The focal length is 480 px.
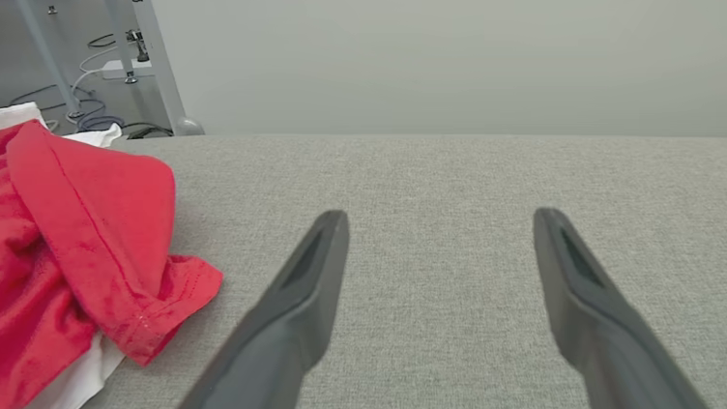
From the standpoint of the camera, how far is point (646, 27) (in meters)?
0.554

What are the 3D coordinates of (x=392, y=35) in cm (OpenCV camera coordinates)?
(3.9, -22.6, 62.2)

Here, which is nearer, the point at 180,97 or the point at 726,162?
the point at 726,162

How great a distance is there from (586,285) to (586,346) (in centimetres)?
1.0

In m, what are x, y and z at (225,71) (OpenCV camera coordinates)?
(-0.197, -0.194, 0.703)

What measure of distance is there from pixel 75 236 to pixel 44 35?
131.0cm

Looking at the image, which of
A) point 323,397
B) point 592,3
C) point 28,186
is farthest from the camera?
point 592,3

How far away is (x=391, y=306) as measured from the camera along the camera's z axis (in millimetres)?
270

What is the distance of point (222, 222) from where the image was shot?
0.347 m

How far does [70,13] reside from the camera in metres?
2.306

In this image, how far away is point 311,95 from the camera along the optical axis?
0.700m

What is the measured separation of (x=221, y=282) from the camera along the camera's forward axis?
299 millimetres

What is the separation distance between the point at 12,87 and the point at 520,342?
1838 mm

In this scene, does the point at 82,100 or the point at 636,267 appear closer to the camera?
the point at 636,267

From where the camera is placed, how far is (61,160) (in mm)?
278

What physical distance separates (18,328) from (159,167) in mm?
118

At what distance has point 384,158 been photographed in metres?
0.410

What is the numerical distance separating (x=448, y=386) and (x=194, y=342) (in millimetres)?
136

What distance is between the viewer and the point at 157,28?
68.3cm

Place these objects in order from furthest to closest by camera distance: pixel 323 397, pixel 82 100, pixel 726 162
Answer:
pixel 82 100
pixel 726 162
pixel 323 397

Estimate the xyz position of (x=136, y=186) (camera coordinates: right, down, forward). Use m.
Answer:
(-0.130, -0.011, 0.289)

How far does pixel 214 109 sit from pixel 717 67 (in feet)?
2.362

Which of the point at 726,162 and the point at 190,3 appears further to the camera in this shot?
the point at 190,3
